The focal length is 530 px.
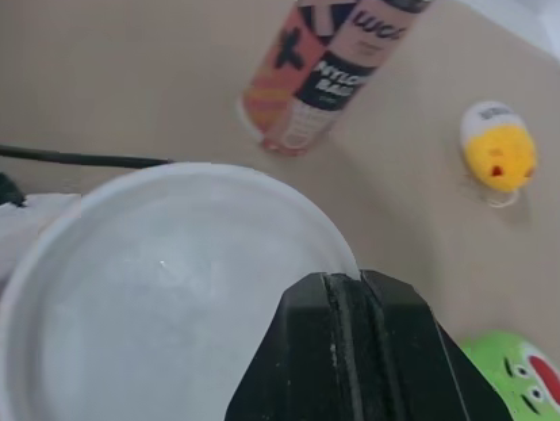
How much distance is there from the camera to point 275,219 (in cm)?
10.7

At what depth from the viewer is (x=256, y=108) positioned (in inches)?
14.87

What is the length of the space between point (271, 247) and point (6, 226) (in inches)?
4.46

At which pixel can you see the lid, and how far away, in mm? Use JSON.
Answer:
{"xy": [162, 349], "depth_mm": 106}

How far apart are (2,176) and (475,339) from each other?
0.327 m

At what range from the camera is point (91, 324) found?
0.334 ft

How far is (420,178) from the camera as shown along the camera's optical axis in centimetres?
45.9

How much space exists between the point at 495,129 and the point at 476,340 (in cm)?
21.1

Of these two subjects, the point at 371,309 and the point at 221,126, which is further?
the point at 221,126

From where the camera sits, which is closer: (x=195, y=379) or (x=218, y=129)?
(x=195, y=379)

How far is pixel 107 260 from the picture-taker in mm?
103

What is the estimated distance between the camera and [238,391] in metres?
0.066

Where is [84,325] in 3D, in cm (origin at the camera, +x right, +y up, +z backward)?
(-3.7, -2.2, -10.1)

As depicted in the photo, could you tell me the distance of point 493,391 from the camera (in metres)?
0.064

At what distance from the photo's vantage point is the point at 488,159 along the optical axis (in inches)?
18.58

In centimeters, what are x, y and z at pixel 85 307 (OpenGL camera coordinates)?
(-3.7, -1.9, -10.2)

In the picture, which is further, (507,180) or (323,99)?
(507,180)

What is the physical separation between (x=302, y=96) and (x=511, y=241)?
25.3 cm
